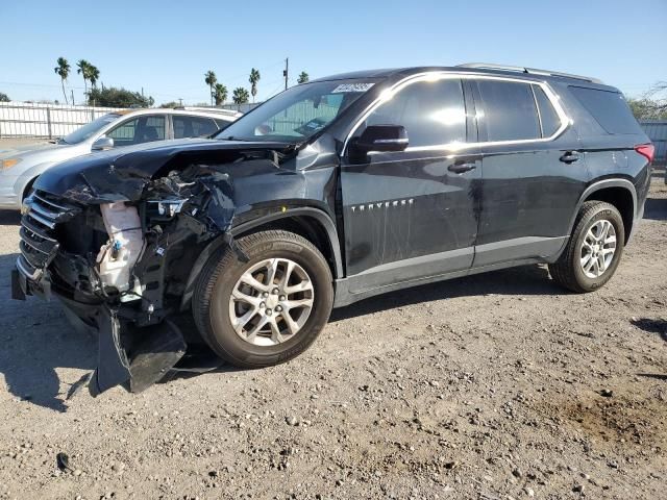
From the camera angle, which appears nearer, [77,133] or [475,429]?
[475,429]

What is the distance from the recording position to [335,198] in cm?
356

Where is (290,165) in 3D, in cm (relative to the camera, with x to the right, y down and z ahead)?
(-28, -55, 343)

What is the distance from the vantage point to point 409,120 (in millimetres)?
3932

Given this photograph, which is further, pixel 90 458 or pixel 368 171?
pixel 368 171

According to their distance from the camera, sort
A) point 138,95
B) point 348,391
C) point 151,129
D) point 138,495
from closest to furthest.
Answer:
point 138,495, point 348,391, point 151,129, point 138,95

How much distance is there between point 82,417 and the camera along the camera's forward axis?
289cm

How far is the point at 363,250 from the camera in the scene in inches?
147

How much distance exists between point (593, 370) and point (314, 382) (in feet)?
6.27

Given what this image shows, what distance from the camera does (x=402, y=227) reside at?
152 inches

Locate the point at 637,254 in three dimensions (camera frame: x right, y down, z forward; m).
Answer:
(4.00, 0.06, 6.94)

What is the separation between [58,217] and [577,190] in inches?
166

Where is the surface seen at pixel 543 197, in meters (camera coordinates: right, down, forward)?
(1.82, -0.46, 4.57)

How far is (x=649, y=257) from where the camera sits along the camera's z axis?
6777 mm

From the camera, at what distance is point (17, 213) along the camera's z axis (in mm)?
8852

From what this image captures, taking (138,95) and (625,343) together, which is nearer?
(625,343)

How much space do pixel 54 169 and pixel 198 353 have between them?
159cm

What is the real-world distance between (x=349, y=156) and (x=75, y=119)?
32015 millimetres

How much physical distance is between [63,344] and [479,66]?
3.99 meters

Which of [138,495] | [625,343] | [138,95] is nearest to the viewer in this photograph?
[138,495]

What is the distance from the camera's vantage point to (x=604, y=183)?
16.4ft

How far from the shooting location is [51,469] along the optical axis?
8.07 ft

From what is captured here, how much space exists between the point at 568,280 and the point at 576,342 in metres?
1.23
